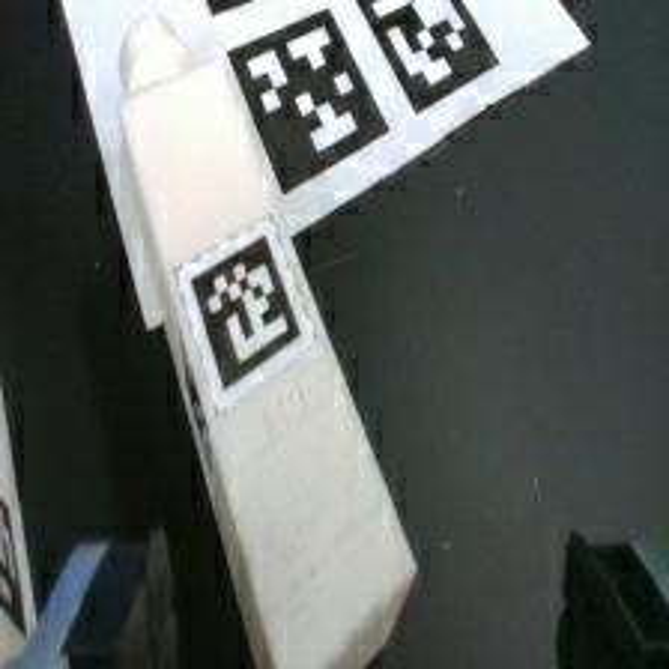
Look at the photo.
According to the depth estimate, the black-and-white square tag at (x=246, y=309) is 4.5 in from the camera.
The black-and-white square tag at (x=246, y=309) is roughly 1.0 in across.
